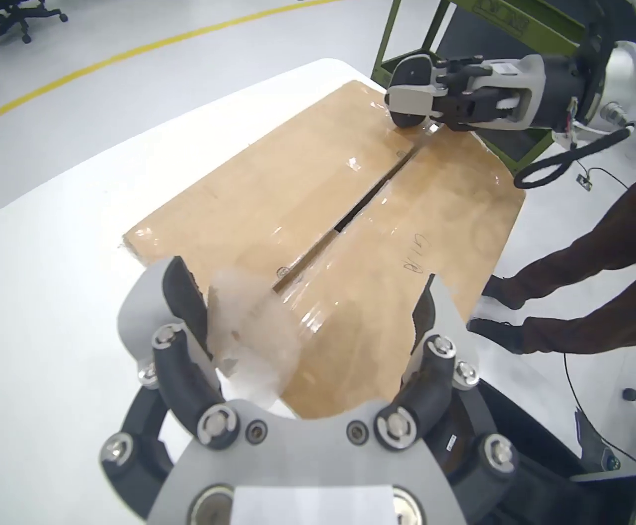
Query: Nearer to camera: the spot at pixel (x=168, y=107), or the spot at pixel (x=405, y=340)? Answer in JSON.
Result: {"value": "spot at pixel (x=405, y=340)"}
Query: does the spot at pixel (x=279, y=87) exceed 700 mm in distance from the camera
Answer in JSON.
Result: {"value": false}
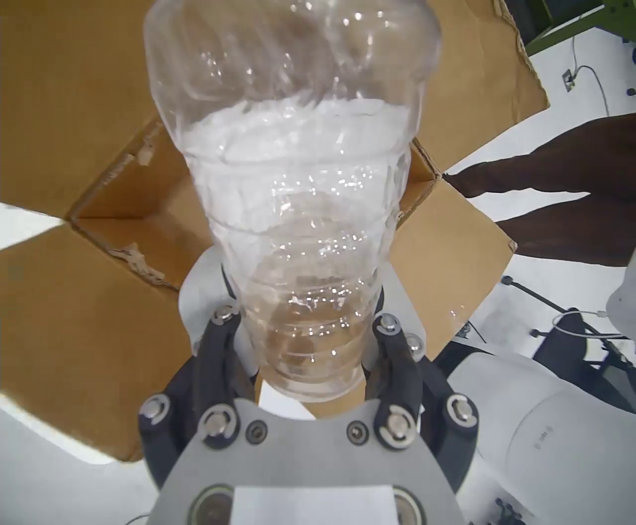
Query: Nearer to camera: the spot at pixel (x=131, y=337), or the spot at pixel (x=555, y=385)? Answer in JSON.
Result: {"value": "spot at pixel (x=131, y=337)"}
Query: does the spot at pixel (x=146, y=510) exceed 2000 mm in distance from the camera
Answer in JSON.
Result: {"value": false}
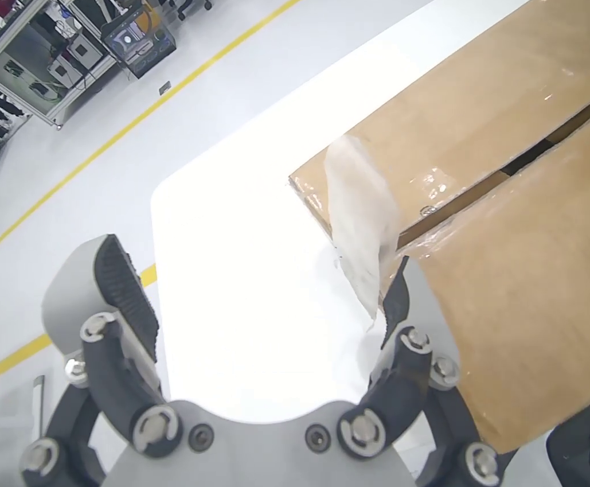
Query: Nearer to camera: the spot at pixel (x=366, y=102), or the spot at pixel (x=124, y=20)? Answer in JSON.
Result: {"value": "spot at pixel (x=366, y=102)"}
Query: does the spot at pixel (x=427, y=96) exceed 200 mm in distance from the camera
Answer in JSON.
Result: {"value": true}
